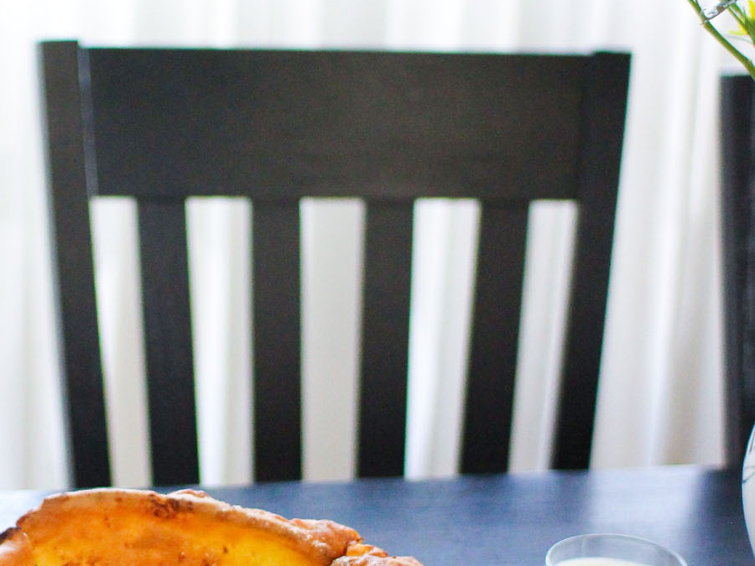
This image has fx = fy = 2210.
estimated depth of the black wooden chair located at (329, 152) (m): 1.67
width across the black wooden chair located at (329, 152) (m): 0.42
